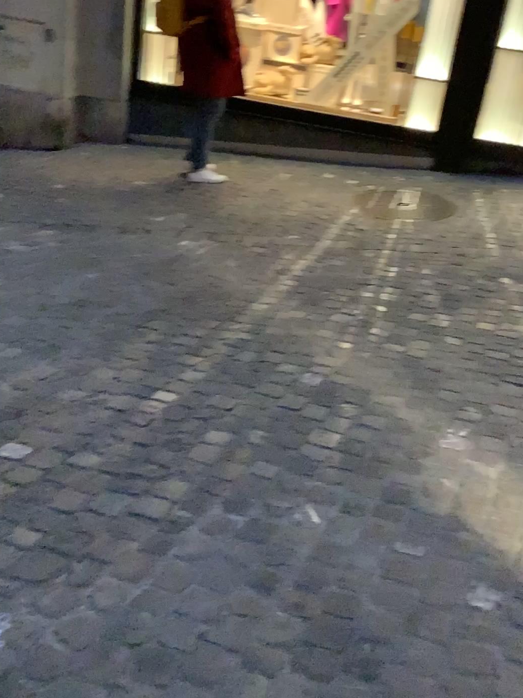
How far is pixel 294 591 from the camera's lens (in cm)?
194

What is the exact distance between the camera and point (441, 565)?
2.04m

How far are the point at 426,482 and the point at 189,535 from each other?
74 centimetres

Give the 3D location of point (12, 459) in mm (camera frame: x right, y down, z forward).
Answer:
(-740, 329, 2430)

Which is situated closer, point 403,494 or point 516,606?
point 516,606

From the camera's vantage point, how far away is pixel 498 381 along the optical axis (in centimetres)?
306

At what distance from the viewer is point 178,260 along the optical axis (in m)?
4.27

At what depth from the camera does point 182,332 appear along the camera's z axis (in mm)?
3405

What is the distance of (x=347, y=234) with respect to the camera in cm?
493

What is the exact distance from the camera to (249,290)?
3.91 m

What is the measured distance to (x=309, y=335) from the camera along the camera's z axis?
341 cm

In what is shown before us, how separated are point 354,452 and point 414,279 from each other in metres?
1.85

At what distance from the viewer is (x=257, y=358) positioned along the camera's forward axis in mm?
3190

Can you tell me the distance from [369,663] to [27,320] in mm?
2246

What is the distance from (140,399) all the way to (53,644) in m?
1.17

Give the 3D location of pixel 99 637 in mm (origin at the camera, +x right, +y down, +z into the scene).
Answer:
(-351, 624, 1786)

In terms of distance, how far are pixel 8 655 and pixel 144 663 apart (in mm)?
285

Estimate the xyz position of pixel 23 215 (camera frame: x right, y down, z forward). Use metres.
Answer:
(-1.47, -0.83, 4.97)

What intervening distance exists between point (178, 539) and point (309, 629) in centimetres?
46
